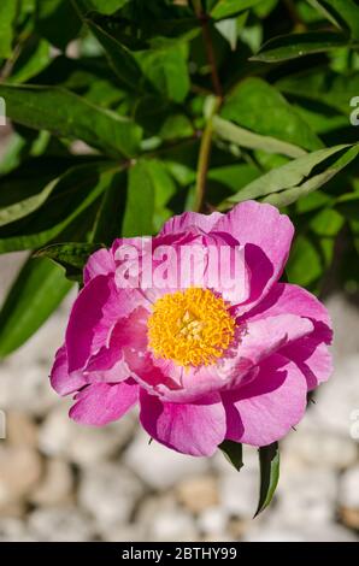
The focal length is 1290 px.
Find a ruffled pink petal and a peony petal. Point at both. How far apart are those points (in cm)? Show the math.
Ruffled pink petal: pixel (224, 367), depth: about 52.8 cm
Peony petal: pixel (307, 345), depth: about 50.6 cm
Gap in the image plane: about 3.4 cm
Depth gap = 52.8 - 50.6 = 2.2 cm
Distance = sqrt(gap in the image plane^2 + depth gap^2) = sqrt(3.4^2 + 2.2^2) = 4.0 cm
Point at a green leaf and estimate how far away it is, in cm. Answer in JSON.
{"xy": [269, 116], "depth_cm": 59.4}
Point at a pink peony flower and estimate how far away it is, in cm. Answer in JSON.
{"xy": [198, 336], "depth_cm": 52.8}
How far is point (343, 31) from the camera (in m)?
0.574
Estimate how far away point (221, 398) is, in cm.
50.5
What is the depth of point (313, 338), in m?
0.505
